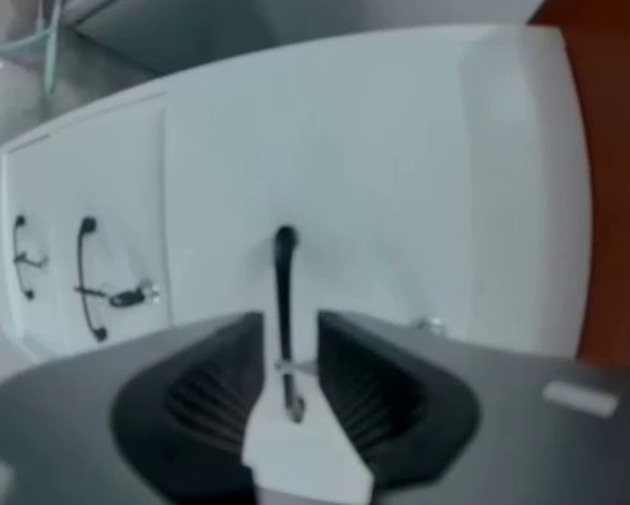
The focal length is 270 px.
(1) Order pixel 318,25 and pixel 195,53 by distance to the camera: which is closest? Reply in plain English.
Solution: Between pixel 318,25 and pixel 195,53, the one that comes first in depth is pixel 318,25.
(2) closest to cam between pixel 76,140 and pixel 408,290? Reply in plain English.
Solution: Of pixel 76,140 and pixel 408,290, the camera is closer to pixel 408,290.
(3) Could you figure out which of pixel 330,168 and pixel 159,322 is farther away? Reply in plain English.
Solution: In this photo, of pixel 330,168 and pixel 159,322, the more distant one is pixel 159,322.
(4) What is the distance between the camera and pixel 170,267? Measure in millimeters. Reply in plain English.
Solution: Pixel 170,267 sits 152 millimeters from the camera.
